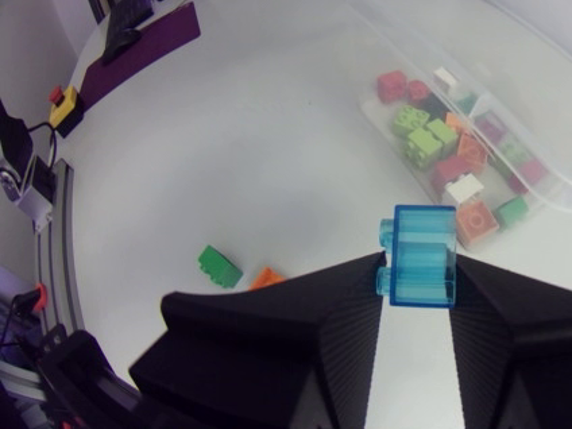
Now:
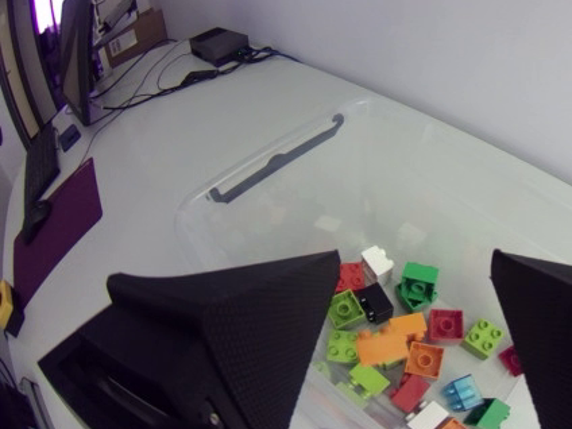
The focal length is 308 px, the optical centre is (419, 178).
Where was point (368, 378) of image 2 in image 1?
[425, 141]
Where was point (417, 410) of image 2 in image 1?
[456, 180]
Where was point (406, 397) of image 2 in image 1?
[450, 168]
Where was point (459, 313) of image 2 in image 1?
[500, 132]
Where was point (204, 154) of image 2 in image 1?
[311, 3]
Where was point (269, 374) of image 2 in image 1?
on the gripper
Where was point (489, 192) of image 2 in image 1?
[544, 19]
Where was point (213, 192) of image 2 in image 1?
out of view
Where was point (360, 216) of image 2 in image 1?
[445, 41]
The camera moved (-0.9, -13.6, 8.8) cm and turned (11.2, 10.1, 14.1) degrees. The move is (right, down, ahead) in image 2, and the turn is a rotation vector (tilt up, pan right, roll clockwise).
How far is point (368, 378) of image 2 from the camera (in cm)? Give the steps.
Match in image 1: (425, 141)
Lens distortion: too large to triangulate
Estimated depth ≈ 21.6 cm
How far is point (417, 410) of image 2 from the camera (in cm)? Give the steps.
Match in image 1: (456, 180)
Lens distortion: too large to triangulate
Estimated depth ≈ 20.5 cm
